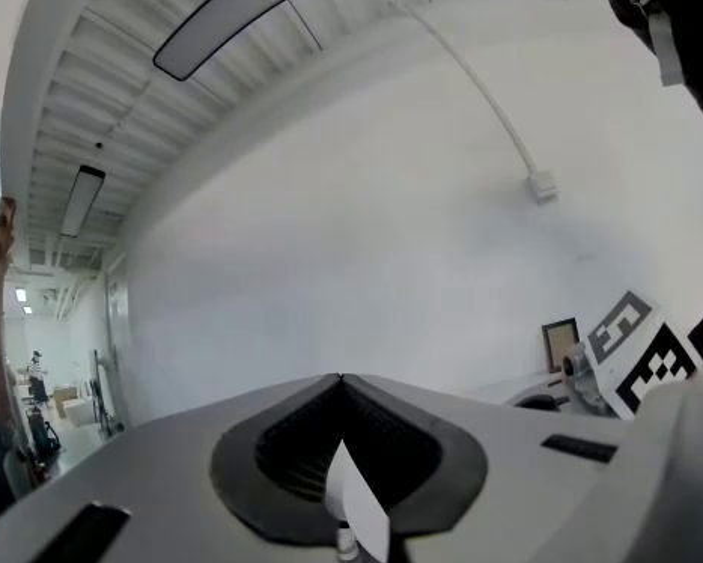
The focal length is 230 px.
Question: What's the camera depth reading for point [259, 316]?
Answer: Looking through the camera, point [259, 316] is about 102 centimetres away.

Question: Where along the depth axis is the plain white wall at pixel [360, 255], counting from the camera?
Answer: The plain white wall at pixel [360, 255] appears at a camera distance of 84 centimetres.

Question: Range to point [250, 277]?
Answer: Point [250, 277] is at a depth of 105 centimetres.

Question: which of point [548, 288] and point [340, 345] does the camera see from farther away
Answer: For point [548, 288] versus point [340, 345], the deeper object is point [340, 345].

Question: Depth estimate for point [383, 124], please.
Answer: Relative to the camera, point [383, 124] sits at a depth of 81 centimetres.

